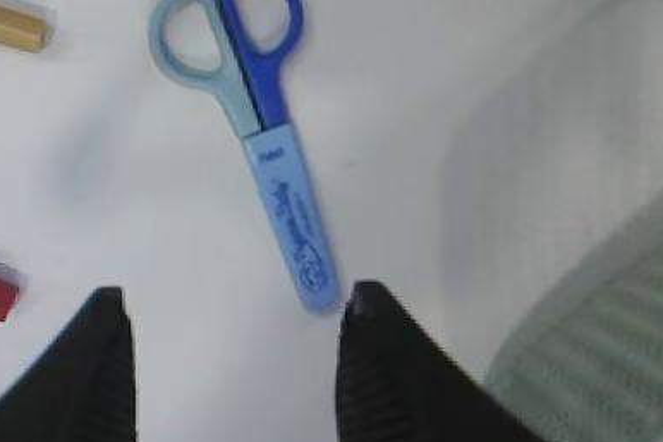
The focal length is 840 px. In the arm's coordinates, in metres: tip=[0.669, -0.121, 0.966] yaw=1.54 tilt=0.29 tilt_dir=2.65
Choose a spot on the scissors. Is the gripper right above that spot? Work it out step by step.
Scissors: pixel (244, 85)
Going straight down, the gripper lands at: (159, 121)
Gap right in the image ≈ 0.029 m
Gap up in the image ≈ 0.012 m
Image right, in the arm's axes = (cos(yaw), sin(yaw)) = (cos(1.54), sin(1.54)) = (0.031, 1.000)
Image up, in the arm's axes = (-sin(yaw), cos(yaw)) = (-1.000, 0.031)
Move = gap right * image right + gap up * image up = 0.029 * (0.031, 1.000) + 0.012 * (-1.000, 0.031) = (-0.011, 0.029) m
Goal = tip + move = (0.669, -0.121) + (-0.011, 0.029) = (0.658, -0.092) m
Length of the move = sqrt((-0.011)^2 + 0.029^2) = 0.031 m
Lined up (within 0.02 m)? 0.031 >= 0.02, so no
